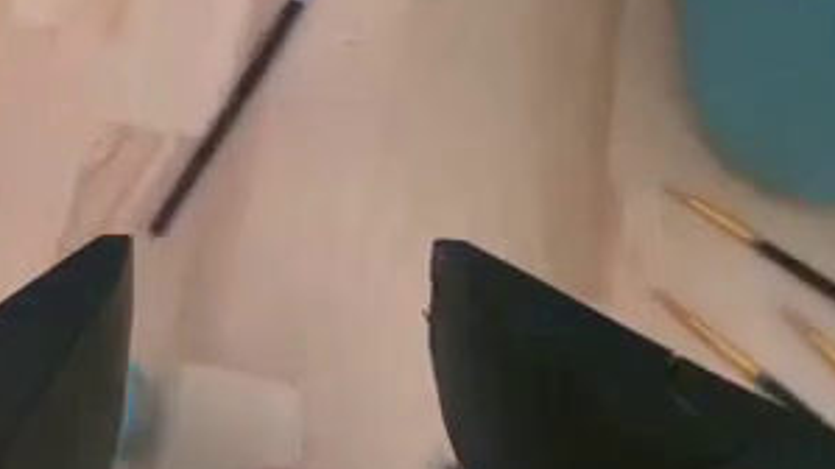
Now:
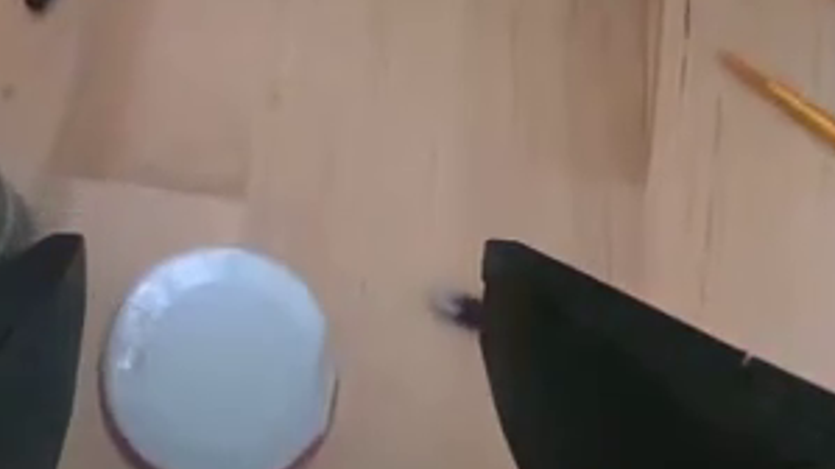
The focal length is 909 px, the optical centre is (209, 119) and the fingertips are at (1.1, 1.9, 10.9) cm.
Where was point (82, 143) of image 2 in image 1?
[188, 341]
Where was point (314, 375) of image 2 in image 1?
out of view
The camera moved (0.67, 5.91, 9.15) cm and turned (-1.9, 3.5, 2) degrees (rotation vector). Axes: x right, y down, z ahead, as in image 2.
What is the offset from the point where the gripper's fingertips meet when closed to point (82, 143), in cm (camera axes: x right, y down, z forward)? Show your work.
Match in image 1: (188, 341)
Lens distortion: small
With the camera's turn undone = (188, 341) rotated by (1.9, -3.5, -2) degrees = (140, 311)
Parallax in y = 311 - 143 = 168 px
Pixels from centre = 311 - 119 = 192 px
Depth = (focal length * move down - pixels from centre * move ahead) / parallax = (909 * 5.91 - 192 * 9.15) / 168 = (5372.19 - 1756.8) / 168 = 3615.39 / 168 = 21.5 cm
Right of the camera = (x - centre x) * depth / focal length = (82 - 209) * 21.5 / 909 = -3.0 cm
Down from the camera = (y - centre y) * depth / focal length = (143 - 119) * 21.5 / 909 = 0.6 cm
From the fingertips = (right, down, depth) - fingertips = (-3.0, 0.6, 21.5) - (1.1, 1.9, 10.9) = (-4.1, -1.3, 10.6) cm
Would closing now pinch that exact spot? no
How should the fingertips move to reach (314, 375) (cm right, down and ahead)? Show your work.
Match in image 1: out of view, so can't triangulate
Depth: about 10.3 cm
Right of the camera = (x - centre x) * depth / focal length = (314 - 209) * 10.3 / 909 = 1.2 cm
Down from the camera = (y - centre y) * depth / focal length = (375 - 119) * 10.3 / 909 = 2.9 cm
From the fingertips = (right, down, depth) - fingertips = (1.2, 2.9, 10.3) - (1.1, 1.9, 10.9) = (0.1, 1.0, -0.6) cm
Would closing now pinch that exact spot? yes
